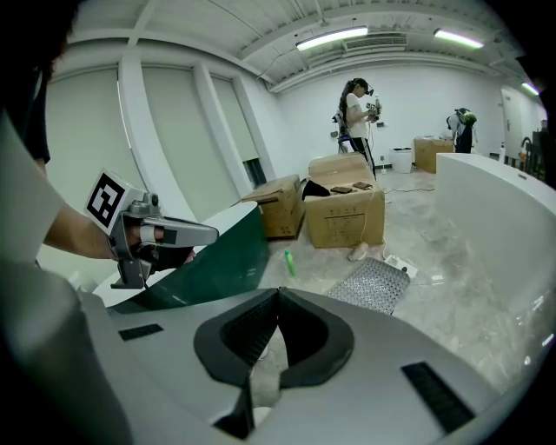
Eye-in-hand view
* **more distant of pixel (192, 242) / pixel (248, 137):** pixel (248, 137)
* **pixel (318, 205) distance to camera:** 0.897 metres
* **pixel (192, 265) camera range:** 0.447 metres
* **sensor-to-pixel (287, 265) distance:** 1.061 metres
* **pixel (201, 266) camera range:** 0.491 metres
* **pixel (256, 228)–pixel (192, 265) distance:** 0.587 metres
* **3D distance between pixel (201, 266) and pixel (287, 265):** 0.712 metres
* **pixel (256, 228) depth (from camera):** 0.993 metres
